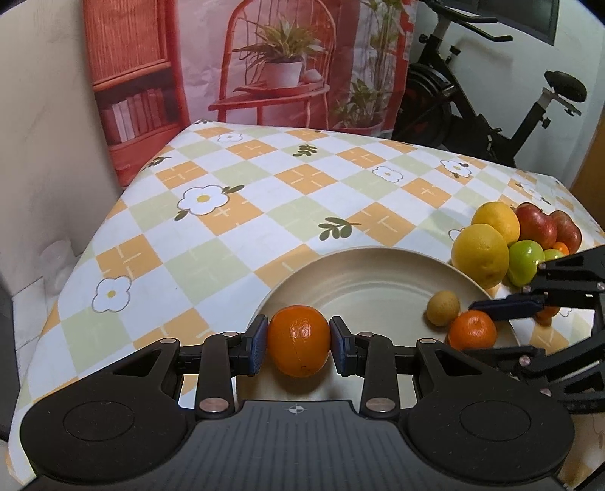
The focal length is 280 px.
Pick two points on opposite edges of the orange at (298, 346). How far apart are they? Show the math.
Physical size ≈ 4.0 cm
Opposite edges: (298, 304), (298, 378)
Size in pixels = 378 − 304 = 74 px
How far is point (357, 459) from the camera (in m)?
0.043
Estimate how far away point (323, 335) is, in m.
0.143
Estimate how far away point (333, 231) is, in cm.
26.7
